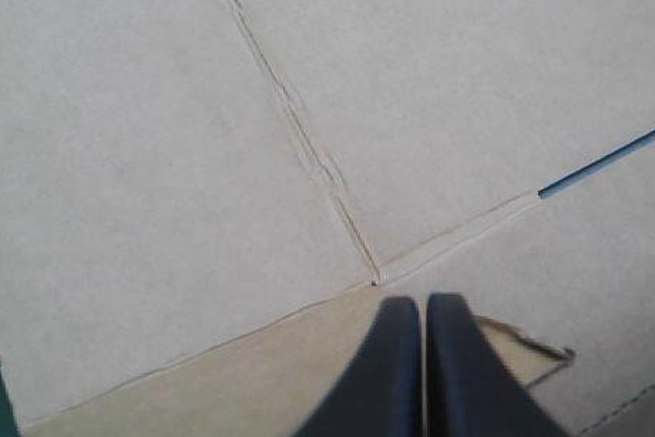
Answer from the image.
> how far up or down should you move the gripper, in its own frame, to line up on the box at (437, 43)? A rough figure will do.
It's 1 in up in the gripper's frame.
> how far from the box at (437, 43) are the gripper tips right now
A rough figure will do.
I estimate 6 in.
